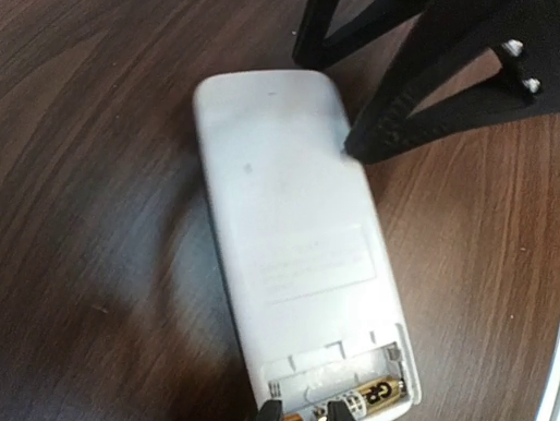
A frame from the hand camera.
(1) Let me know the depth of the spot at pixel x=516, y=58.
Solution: Maybe 8.2 cm.
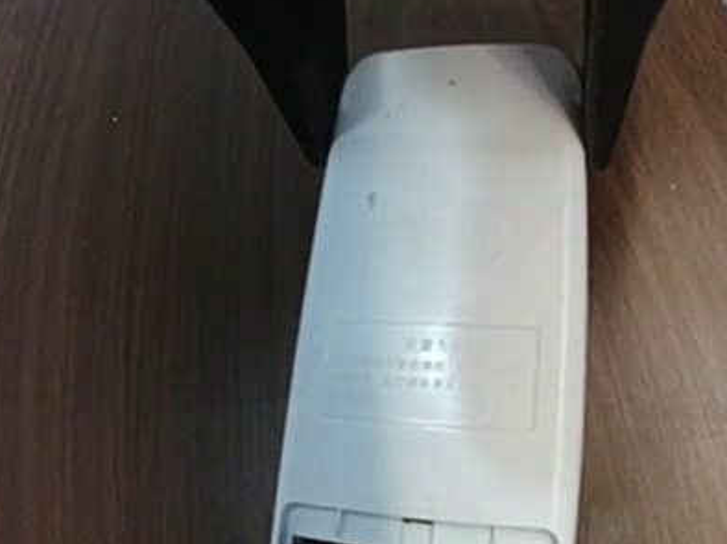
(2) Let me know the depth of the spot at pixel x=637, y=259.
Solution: Maybe 12.5 cm.
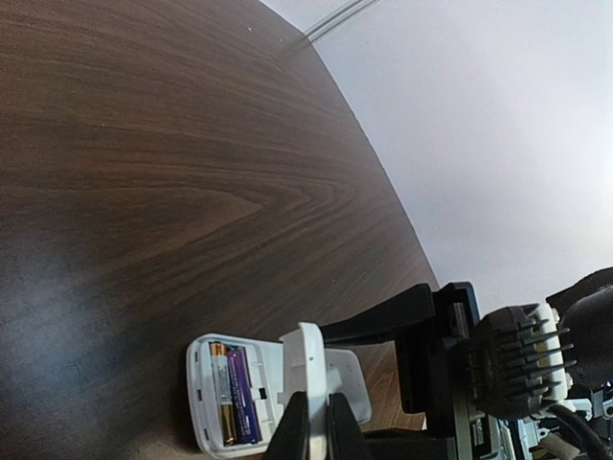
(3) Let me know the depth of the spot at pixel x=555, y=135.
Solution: Maybe 53.0 cm.
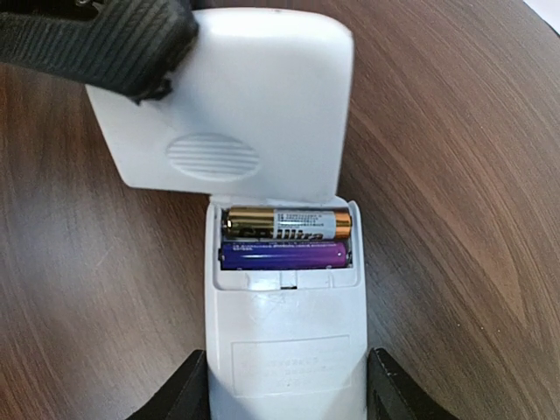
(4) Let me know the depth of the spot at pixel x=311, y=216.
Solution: Maybe 10.1 cm.
